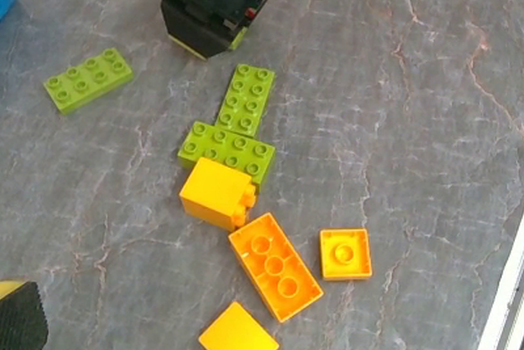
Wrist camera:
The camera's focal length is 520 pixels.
1. For lining up with the green lego at 102,72, which lateral direction is correct for the gripper?
Left
2. With respect to the green lego at 102,72, is the orange block at 280,275 on the right or the left as seen in the photo?
Right
3. The green lego at 102,72 doesn't move. Which direction in the frame, up or down, does the orange block at 280,275 have to travel to reach it?
Up
